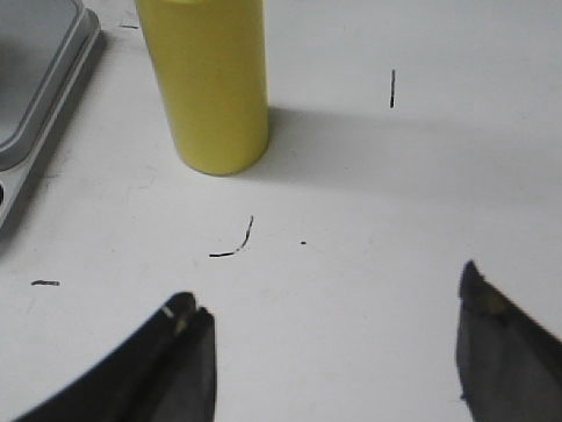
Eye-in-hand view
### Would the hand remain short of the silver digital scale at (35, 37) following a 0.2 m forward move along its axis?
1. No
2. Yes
2

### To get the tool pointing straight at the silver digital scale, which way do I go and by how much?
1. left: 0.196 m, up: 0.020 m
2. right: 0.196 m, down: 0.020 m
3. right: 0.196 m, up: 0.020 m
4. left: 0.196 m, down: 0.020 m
1

